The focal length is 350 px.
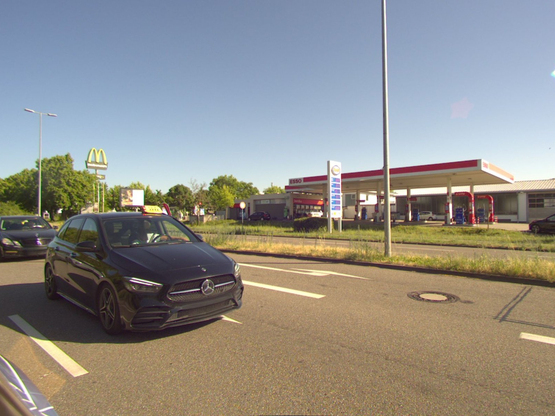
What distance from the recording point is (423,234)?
26560mm

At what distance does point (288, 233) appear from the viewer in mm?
33593

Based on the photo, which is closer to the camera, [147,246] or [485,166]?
[147,246]

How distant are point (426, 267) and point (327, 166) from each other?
23.2 m

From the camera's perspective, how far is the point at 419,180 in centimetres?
3921

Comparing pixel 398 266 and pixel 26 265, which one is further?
pixel 26 265

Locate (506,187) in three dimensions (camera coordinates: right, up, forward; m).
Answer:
(35.03, 3.07, 51.43)

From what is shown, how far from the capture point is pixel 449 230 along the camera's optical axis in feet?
95.2

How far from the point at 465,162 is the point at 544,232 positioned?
853 cm

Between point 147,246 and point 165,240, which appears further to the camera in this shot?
point 165,240

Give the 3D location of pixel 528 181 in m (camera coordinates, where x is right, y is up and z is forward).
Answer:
(40.67, 4.16, 54.40)

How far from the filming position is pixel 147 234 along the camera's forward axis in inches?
250

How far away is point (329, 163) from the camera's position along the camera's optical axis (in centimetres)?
3100

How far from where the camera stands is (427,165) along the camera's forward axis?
1308 inches

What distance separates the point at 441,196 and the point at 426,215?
4398 millimetres

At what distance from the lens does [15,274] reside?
937 centimetres

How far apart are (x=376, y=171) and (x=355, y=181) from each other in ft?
9.33

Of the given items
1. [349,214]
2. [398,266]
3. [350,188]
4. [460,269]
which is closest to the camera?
[460,269]

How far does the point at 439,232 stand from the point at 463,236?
603 centimetres

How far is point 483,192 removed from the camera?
164 feet

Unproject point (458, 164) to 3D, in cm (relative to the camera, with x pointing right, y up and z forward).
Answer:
(1672, 392, 3130)

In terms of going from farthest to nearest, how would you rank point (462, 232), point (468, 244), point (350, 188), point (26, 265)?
point (350, 188) > point (462, 232) > point (468, 244) > point (26, 265)

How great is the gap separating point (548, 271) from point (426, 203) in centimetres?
5302
